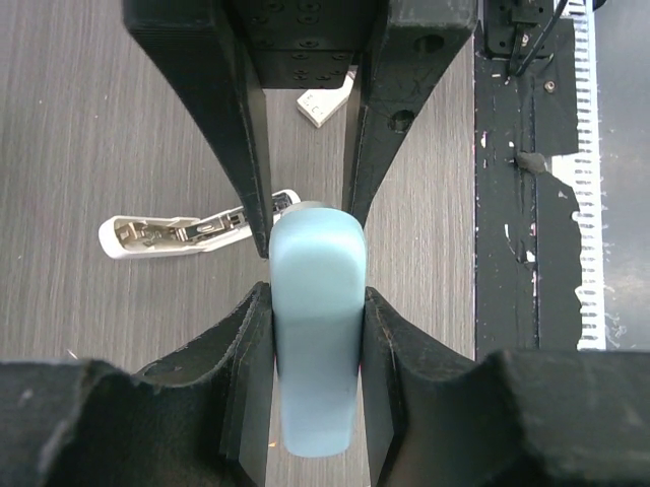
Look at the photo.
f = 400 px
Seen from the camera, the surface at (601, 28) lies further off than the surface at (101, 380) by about 38.0 cm.
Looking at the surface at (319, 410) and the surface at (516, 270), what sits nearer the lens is the surface at (319, 410).
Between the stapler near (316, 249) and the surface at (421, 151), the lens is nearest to the stapler near (316, 249).
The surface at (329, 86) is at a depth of 17.9 cm.
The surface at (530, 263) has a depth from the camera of 38.6 cm.
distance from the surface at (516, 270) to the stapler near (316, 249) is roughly 33.6 cm
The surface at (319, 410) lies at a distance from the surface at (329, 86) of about 13.6 cm.
